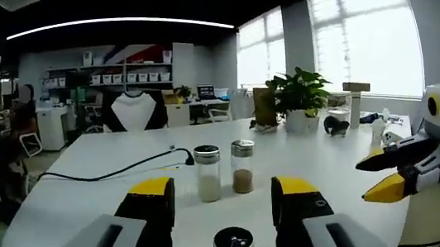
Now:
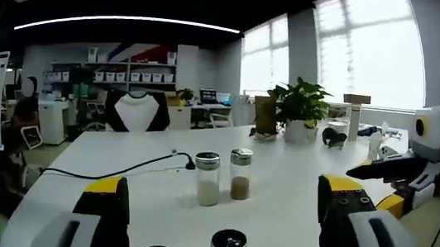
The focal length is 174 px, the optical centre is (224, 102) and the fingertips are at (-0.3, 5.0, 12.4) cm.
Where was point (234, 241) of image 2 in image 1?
[239, 240]
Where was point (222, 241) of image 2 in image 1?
[226, 241]
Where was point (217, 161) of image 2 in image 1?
[217, 154]
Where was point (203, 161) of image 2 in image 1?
[201, 155]
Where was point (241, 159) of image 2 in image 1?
[243, 151]
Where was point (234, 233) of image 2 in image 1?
[239, 231]
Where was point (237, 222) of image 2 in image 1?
[242, 218]
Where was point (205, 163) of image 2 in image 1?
[204, 157]
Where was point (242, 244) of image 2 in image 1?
[249, 244]
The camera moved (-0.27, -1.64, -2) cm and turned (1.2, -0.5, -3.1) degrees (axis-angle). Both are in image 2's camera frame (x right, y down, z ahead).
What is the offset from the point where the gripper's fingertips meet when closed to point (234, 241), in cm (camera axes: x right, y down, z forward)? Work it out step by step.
Match in image 1: (239, 240)
Lens distortion: too large to triangulate
Depth by eye ≈ 15.5 cm
Right of the camera ≈ 1.1 cm
Down from the camera ≈ 16.2 cm
From the fingertips = (right, down, depth) - fingertips = (1.1, 16.2, 15.5) - (-0.3, 5.0, 12.4) = (1.4, 11.2, 3.1) cm
Is that point where the fingertips would close? no
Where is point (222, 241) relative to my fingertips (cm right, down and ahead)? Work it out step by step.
Match in image 1: (226, 241)
Lens distortion: too large to triangulate
Depth by eye ≈ 15.6 cm
Right of the camera ≈ -0.2 cm
Down from the camera ≈ 16.3 cm
From the fingertips = (right, down, depth) - fingertips = (-0.2, 16.3, 15.6) - (-0.3, 5.0, 12.4) = (0.1, 11.3, 3.2) cm
Is that point where the fingertips would close? no
